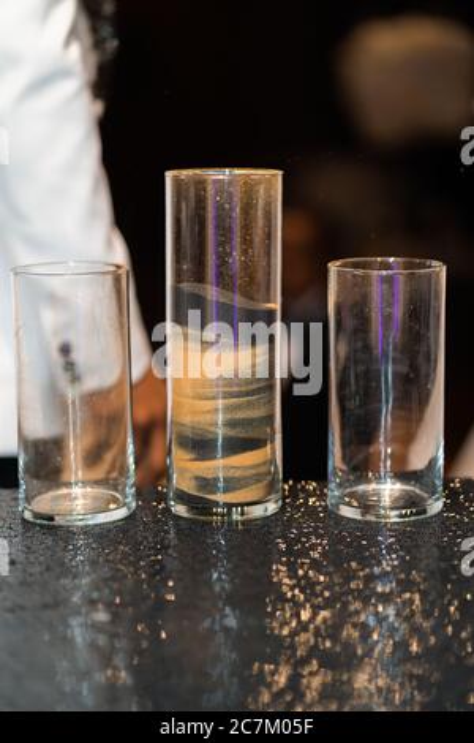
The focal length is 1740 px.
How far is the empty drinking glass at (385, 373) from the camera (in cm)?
111.9
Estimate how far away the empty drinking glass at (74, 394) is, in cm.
111.5
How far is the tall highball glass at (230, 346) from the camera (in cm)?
110.9
